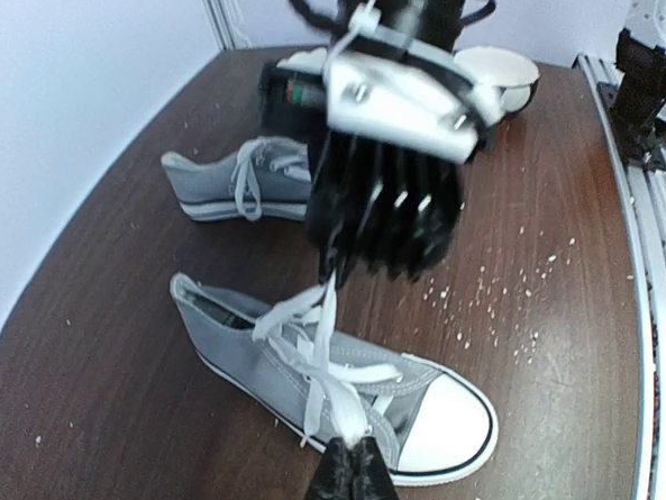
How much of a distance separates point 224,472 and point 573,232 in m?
0.381

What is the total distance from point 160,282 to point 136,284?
0.032 meters

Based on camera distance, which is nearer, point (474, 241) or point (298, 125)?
point (298, 125)

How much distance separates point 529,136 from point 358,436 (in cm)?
44.2

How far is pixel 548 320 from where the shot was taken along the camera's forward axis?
10.88 inches

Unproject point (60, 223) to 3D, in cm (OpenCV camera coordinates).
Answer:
(-40.6, -4.2, 46.2)

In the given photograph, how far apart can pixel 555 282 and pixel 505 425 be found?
136mm

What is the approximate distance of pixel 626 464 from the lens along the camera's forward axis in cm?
19.3

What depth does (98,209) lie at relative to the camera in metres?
0.464

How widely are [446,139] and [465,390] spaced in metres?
0.191

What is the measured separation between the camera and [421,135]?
0.083 m

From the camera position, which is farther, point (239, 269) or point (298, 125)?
point (239, 269)

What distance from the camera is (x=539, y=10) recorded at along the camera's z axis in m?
0.507

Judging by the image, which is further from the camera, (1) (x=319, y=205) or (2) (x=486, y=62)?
(2) (x=486, y=62)

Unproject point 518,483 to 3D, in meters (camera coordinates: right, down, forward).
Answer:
(0.130, 0.165, 0.210)

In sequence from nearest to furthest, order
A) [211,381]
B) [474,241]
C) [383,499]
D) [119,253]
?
[383,499] → [211,381] → [474,241] → [119,253]

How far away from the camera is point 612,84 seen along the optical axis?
45.5cm

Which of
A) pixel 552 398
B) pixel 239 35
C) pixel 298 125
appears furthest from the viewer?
pixel 239 35

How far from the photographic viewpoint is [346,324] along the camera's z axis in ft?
1.011

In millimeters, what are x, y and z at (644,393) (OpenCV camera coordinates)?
(253, 117, 220)

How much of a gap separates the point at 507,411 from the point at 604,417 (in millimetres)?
84

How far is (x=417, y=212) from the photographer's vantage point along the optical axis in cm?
7.5

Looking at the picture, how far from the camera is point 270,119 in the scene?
0.468 feet
